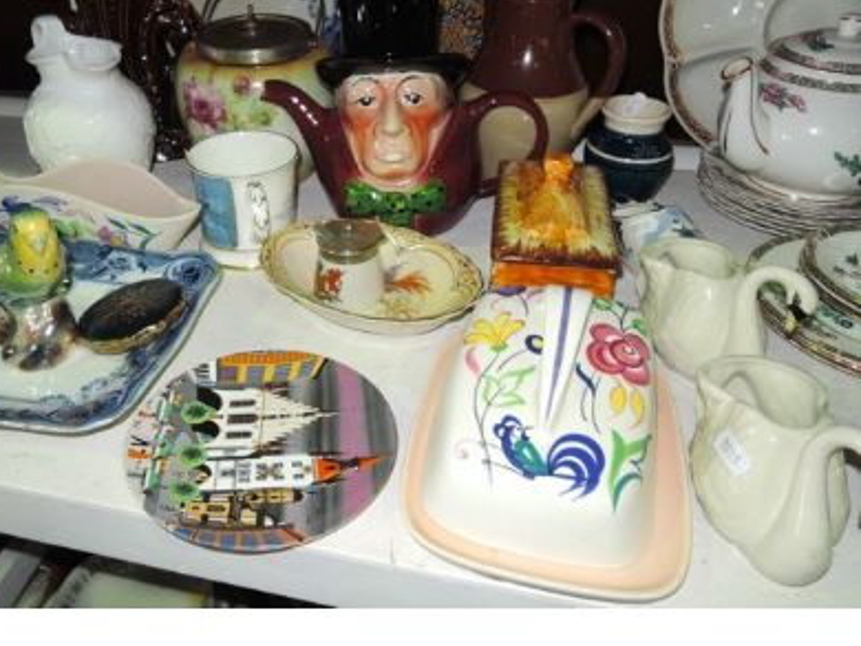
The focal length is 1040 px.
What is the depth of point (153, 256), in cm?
75.0
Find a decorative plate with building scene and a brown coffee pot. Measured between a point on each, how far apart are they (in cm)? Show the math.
Decorative plate with building scene: pixel (261, 450), depth: about 61.0 cm
Brown coffee pot: pixel (537, 60), depth: about 78.9 cm
Difference in the image plane: about 32.7 cm
Depth difference = 78.9 - 61.0 = 17.9 cm
Distance = sqrt(difference in the image plane^2 + depth difference^2) = sqrt(32.7^2 + 17.9^2) = 37.3 cm
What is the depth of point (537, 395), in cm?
55.2
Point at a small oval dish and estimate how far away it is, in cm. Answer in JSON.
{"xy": [82, 201], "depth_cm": 75.2}
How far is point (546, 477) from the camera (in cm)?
53.5
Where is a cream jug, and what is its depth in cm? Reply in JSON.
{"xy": [709, 300], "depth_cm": 63.4}
